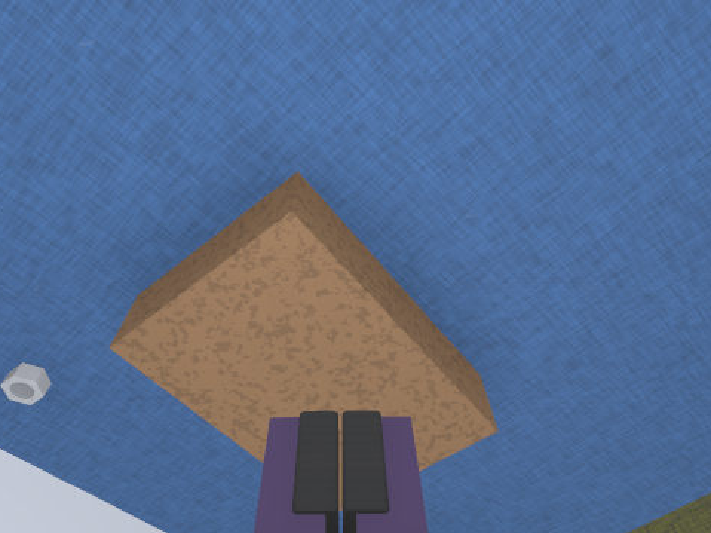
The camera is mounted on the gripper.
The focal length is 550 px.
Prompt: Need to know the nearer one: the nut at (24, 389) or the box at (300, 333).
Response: The box

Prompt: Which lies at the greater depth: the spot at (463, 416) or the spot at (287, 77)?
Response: The spot at (463, 416)

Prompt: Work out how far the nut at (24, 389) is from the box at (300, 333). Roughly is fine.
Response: 175 mm

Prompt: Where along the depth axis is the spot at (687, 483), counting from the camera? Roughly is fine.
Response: 363 mm

